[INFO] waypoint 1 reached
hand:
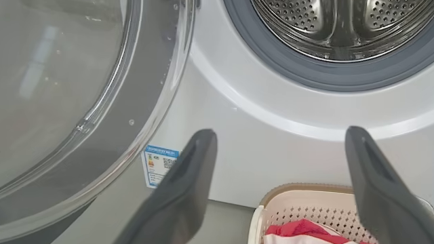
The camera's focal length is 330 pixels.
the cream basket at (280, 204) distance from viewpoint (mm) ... 554
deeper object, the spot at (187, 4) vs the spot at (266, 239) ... spot at (266, 239)
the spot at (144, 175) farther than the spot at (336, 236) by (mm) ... 206
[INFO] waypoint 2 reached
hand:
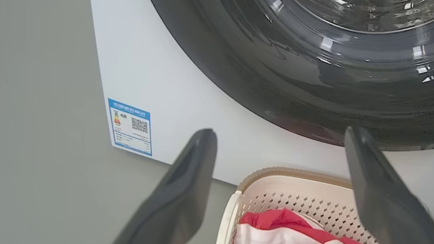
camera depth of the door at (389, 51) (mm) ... 344
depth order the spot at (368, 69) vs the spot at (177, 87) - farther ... spot at (177, 87)
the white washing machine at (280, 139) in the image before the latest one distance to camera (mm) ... 533
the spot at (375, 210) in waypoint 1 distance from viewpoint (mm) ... 74
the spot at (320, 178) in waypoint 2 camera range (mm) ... 490
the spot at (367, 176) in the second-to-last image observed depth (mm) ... 77
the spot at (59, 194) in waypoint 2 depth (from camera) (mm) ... 579
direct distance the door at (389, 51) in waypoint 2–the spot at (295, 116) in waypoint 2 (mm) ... 133
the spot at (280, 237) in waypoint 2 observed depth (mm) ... 457
